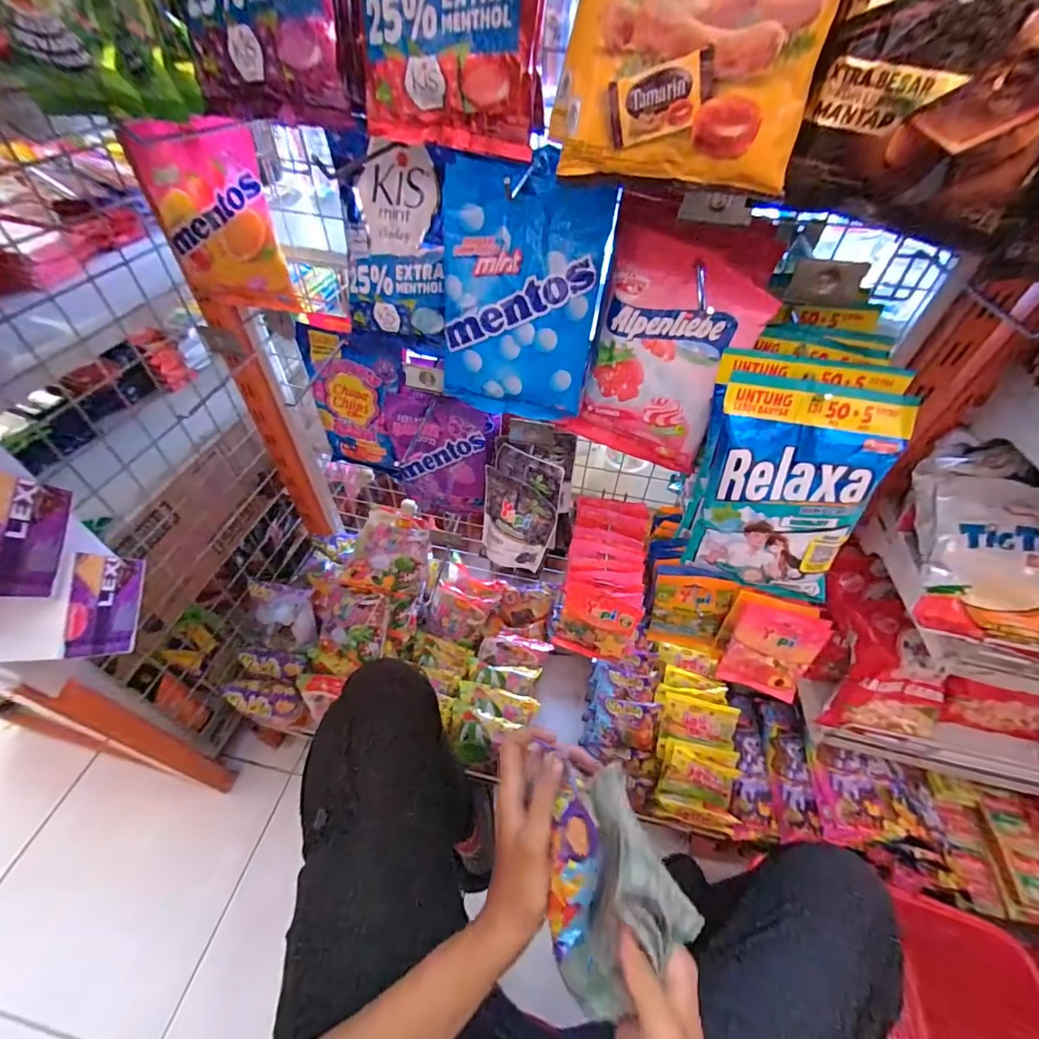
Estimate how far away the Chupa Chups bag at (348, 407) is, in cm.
63.7
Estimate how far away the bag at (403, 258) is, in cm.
45.3
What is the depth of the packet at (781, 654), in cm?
63.2
